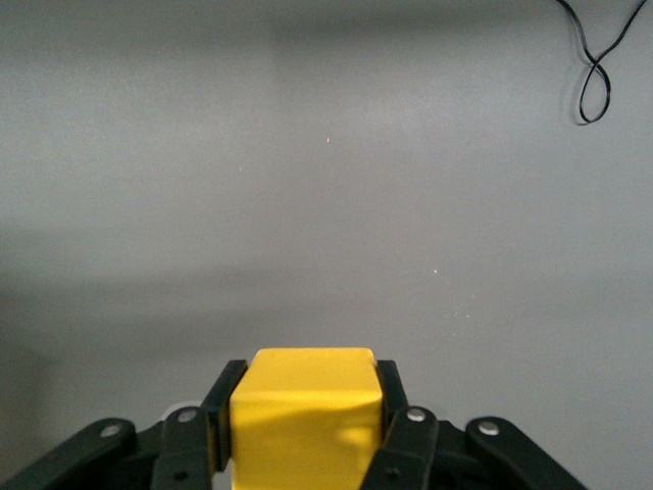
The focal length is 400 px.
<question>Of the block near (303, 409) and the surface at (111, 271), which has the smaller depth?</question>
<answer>It looks like the block near (303, 409) is nearer.</answer>
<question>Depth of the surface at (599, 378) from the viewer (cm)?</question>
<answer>60.0 centimetres.</answer>
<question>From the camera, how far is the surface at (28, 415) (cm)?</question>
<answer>Roughly 61.0 centimetres from the viewpoint.</answer>
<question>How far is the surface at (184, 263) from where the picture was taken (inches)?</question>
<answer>21.9 inches or so.</answer>
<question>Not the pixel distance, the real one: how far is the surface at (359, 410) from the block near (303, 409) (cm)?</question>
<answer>About 1.8 centimetres.</answer>
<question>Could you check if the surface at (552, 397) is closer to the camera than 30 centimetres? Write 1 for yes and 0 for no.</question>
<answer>0</answer>
